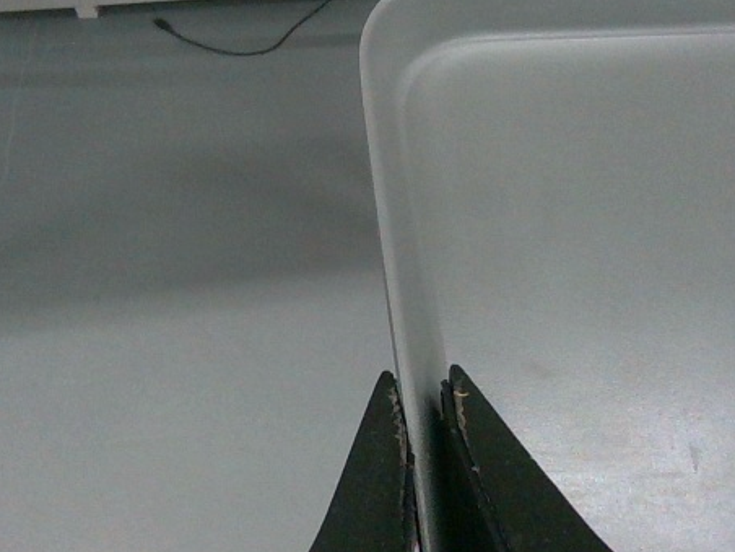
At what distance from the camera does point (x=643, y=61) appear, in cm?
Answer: 15.1 centimetres, roughly.
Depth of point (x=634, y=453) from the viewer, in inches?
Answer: 4.0 inches or so.
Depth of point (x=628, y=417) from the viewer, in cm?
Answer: Around 10.3 centimetres.
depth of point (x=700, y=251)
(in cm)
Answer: Approximately 12.0 centimetres.
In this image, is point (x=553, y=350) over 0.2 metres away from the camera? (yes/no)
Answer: no
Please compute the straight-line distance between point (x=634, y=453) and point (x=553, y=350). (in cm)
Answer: It comes to 1.9 centimetres.
